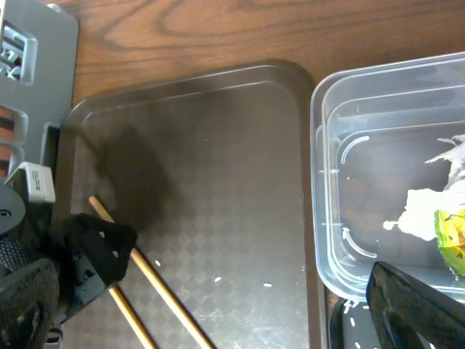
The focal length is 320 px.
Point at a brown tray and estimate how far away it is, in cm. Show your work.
Pixel: (186, 148)
Endpoints: (180, 81), (192, 313)
Size in pixels = √((192 - 180)² + (313 - 81)²) = 232 px
True size ≈ 24.2 cm
Distance from the camera = focal length · true size / size in pixels = 320 · 24.2 / 232 = 33.4 cm
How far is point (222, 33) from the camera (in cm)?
34.3
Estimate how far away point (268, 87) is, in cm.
31.1
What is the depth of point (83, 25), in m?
0.429
